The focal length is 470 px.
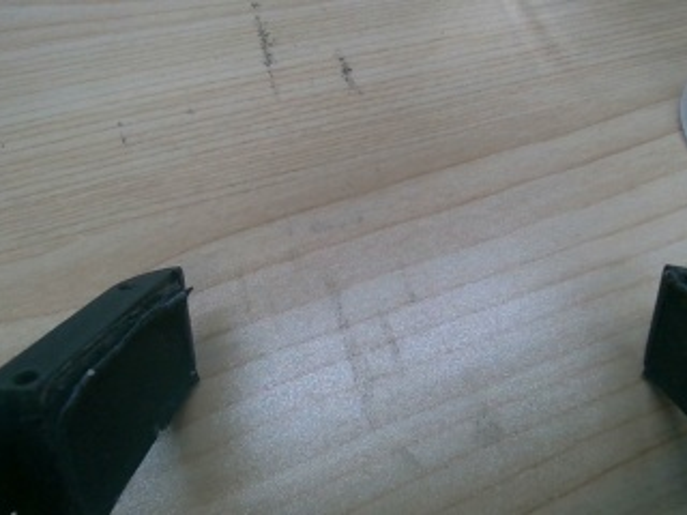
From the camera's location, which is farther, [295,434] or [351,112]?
[351,112]

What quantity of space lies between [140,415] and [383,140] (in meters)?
0.09

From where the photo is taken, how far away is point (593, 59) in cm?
13.3

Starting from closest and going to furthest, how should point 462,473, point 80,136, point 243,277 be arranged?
point 462,473 → point 243,277 → point 80,136

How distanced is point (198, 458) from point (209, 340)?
2.3 cm

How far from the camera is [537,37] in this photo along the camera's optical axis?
0.14 metres

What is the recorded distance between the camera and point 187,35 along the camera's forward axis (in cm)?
14.3

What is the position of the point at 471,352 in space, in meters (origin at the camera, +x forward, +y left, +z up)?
(0.097, -0.027, -0.020)

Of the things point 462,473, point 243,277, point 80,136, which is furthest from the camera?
point 80,136

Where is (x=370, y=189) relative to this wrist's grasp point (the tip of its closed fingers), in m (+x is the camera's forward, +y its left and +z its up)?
(0.004, 0.010, 0.023)

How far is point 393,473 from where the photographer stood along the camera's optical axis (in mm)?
88

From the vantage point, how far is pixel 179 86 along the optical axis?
134mm

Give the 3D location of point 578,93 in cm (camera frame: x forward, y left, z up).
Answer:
(12.7, -6.6, 4.6)

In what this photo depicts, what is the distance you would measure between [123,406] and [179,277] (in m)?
0.02

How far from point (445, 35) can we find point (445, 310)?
88mm

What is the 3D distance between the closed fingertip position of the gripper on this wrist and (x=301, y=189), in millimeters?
36

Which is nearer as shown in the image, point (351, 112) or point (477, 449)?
point (477, 449)

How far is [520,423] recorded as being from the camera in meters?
0.09

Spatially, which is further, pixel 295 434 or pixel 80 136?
pixel 80 136

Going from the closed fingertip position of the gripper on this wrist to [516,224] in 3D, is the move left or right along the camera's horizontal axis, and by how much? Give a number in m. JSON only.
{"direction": "right", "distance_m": 0.025}

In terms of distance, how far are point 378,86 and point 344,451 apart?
0.314 ft

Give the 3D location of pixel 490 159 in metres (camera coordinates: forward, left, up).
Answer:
(0.118, -0.038, 0.025)

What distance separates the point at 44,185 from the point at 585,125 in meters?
0.14

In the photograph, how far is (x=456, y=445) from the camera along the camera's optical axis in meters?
0.09

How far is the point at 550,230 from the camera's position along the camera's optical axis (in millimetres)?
109

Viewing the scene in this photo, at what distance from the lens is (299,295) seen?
4.12 inches

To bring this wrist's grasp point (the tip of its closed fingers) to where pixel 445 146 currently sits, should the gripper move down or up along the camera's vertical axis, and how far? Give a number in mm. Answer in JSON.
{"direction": "up", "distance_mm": 35}
